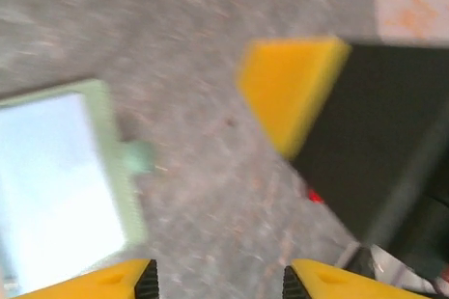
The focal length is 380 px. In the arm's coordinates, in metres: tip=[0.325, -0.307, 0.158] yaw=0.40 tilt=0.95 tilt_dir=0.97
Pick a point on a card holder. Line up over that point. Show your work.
Card holder: pixel (47, 183)
Spot straight below the gripper: (7, 210)
Gap right in the picture ≈ 0.019 m
Gap up in the picture ≈ 0.012 m
Picture right, in the arm's axes = (cos(yaw), sin(yaw)) = (cos(0.40), sin(0.40)) = (0.921, 0.389)
Picture up, in the arm's axes = (-sin(yaw), cos(yaw)) = (-0.389, 0.921)
Move = gap right × picture right + gap up × picture up = 0.019 × (0.921, 0.389) + 0.012 × (-0.389, 0.921) = (0.013, 0.018) m
New position = tip + move = (0.325, -0.307) + (0.013, 0.018) = (0.338, -0.289) m
Length of the move = √(0.013² + 0.018²) = 0.022 m
Lined up before the move (within 0.02 m)? 0.022 ≥ 0.02, so no
